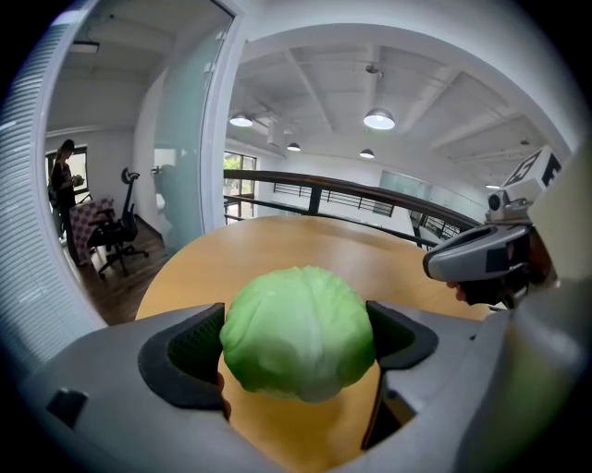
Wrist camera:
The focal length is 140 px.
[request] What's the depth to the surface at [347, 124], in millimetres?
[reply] 4523 mm
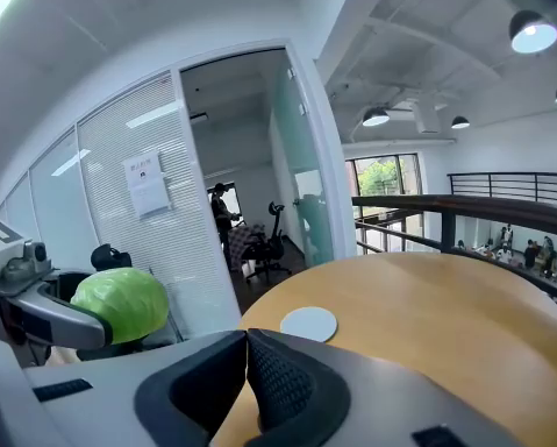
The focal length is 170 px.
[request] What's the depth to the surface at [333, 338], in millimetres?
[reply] 387 mm
